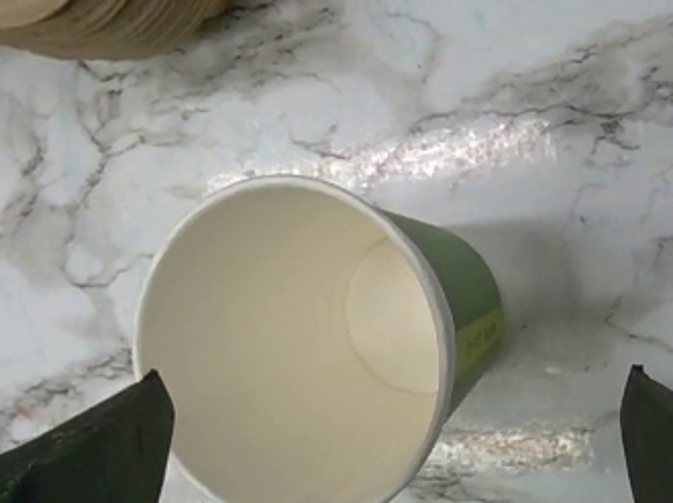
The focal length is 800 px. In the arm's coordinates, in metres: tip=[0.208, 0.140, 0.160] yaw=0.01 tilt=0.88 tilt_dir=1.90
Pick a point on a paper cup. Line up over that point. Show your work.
Paper cup: pixel (319, 328)
Where the gripper would land: (553, 334)
Error right in the picture ≈ -0.080 m
Error up in the picture ≈ 0.002 m
Picture right, in the arm's axes = (cos(yaw), sin(yaw)) = (cos(0.01), sin(0.01)) = (1.000, 0.010)
Picture up, in the arm's axes = (-sin(yaw), cos(yaw)) = (-0.010, 1.000)
Move = error right × picture right + error up × picture up = -0.080 × (1.000, 0.010) + 0.002 × (-0.010, 1.000) = (-0.080, 0.001) m
Goal = tip + move = (0.208, 0.140) + (-0.080, 0.001) = (0.128, 0.141) m
Distance to move = √((-0.080)² + 0.001²) = 0.080 m
Lined up already (within 0.02 m)? 0.080 ≥ 0.02, so no
